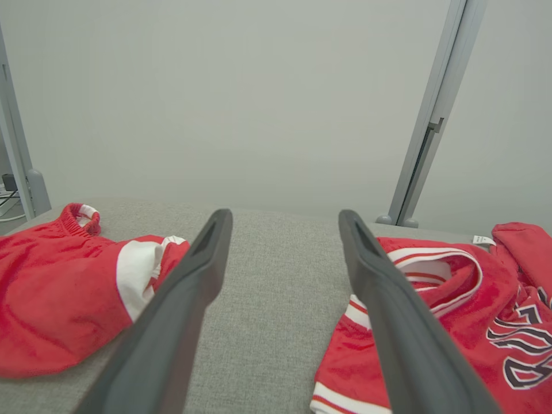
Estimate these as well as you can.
the spot at pixel 229,337 vs the spot at pixel 77,37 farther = spot at pixel 77,37
deeper object, the spot at pixel 344,196 vs the garment near 490,310 = spot at pixel 344,196
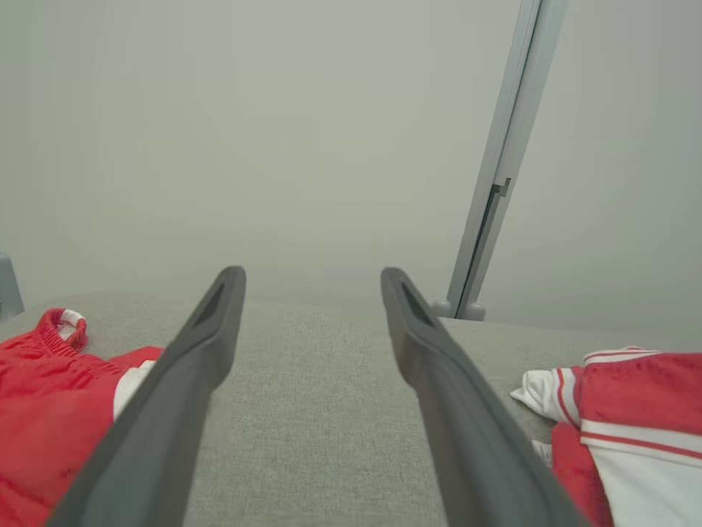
the garment near 683,410 vs the spot at pixel 42,167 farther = spot at pixel 42,167
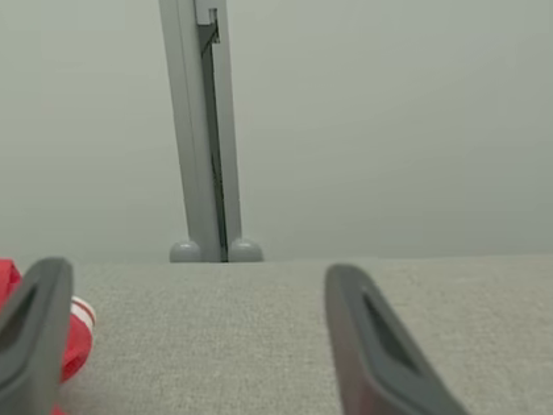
the spot at pixel 246,324 vs the spot at pixel 415,146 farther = spot at pixel 415,146
